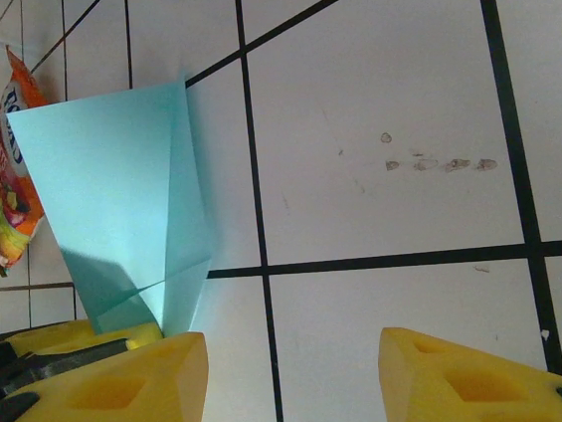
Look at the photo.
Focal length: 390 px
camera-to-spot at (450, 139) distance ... 120mm
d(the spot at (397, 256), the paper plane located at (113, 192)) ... 146mm
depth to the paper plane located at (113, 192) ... 202mm
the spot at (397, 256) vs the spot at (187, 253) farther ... the spot at (187, 253)
